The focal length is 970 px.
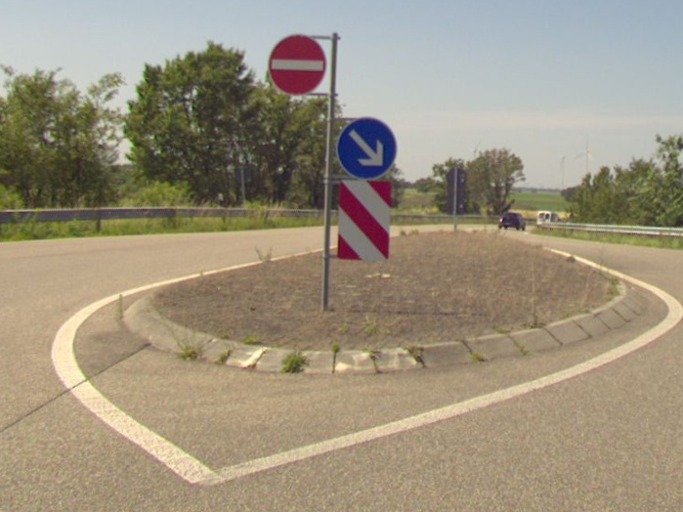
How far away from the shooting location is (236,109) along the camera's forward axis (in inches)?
1825

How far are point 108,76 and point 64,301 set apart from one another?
26.8 metres

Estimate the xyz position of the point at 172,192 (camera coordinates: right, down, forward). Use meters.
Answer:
(-6.84, -2.60, 40.62)

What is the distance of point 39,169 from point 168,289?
19928 millimetres

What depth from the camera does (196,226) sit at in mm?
31067

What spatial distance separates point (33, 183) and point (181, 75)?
13.1 metres

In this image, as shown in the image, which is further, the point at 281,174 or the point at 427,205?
the point at 281,174

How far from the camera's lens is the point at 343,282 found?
12192 millimetres

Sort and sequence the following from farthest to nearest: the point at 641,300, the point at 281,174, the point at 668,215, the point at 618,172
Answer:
the point at 618,172 → the point at 281,174 → the point at 668,215 → the point at 641,300

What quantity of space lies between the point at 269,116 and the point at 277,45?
39.9 m

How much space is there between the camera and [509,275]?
12.8 meters

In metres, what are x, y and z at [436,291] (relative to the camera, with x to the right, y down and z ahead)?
(1.08, 0.38, 10.98)

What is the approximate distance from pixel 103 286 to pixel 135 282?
0.55 m

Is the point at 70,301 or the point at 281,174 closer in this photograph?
the point at 70,301

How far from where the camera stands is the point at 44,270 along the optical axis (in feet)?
50.0

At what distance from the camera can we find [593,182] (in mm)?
63021

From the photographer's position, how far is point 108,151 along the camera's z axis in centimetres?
3621

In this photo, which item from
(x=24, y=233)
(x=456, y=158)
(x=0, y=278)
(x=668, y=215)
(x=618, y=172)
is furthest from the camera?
(x=618, y=172)

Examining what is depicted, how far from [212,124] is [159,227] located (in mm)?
14176

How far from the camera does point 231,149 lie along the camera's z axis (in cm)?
4545

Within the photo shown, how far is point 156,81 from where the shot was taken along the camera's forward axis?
46.0 m

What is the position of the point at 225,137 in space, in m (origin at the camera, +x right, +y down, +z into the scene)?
(-5.37, -5.41, 45.79)

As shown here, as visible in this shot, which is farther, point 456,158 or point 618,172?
point 618,172
